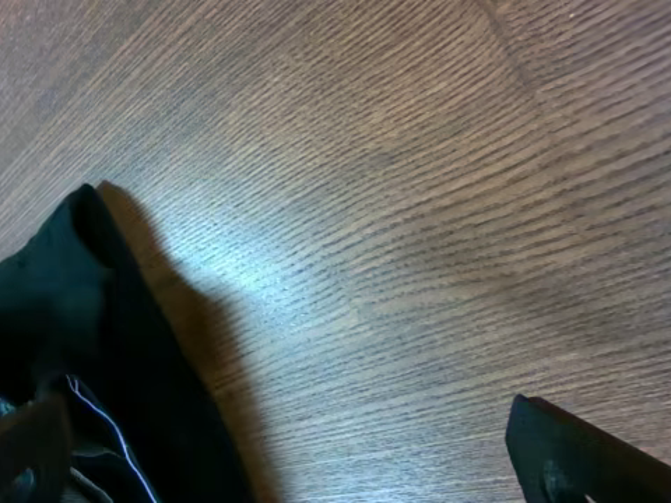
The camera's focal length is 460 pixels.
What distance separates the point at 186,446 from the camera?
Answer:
0.197 metres
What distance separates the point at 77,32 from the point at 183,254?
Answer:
0.116 metres
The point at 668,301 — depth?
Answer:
0.127 metres
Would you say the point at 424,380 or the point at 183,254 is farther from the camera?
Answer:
The point at 183,254
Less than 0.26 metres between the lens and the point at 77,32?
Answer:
Yes
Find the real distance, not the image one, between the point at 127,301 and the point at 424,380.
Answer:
0.136 metres
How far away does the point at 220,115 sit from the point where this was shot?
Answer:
0.175 metres
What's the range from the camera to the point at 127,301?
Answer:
0.203 metres
